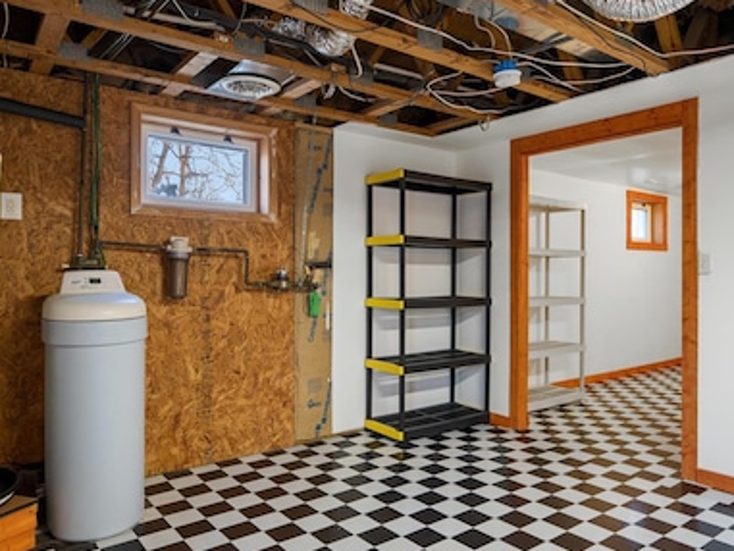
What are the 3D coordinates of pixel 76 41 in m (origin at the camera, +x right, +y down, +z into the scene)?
(-1.59, -1.30, 3.18)

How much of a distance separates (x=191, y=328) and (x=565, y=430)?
3.04 metres

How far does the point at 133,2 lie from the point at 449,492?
9.96 ft

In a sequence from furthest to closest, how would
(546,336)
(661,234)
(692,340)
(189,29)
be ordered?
(661,234) > (546,336) > (692,340) > (189,29)

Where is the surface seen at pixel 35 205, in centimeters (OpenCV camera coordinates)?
(-186, -41, 331)

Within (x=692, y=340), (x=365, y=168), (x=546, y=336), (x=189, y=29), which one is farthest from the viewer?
(x=546, y=336)

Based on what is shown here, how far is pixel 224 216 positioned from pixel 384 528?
7.39 feet

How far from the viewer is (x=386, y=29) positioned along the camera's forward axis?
251cm

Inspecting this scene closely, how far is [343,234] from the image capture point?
4460 millimetres

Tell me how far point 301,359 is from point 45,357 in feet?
5.49

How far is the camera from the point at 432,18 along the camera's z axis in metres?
2.70

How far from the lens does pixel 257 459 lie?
13.1 ft

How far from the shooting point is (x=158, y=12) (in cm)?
253

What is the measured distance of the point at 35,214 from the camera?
3.31 meters

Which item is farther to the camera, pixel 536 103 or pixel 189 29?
pixel 536 103

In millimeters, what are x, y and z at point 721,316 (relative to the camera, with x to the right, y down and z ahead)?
(2191, 253, 3290)

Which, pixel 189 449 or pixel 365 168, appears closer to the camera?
pixel 189 449

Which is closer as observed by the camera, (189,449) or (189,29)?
(189,29)

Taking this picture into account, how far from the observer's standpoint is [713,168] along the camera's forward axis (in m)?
3.29

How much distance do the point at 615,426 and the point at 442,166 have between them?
2.72m

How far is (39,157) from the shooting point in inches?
130

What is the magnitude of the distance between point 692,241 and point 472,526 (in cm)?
220

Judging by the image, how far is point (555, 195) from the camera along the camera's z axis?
5971mm
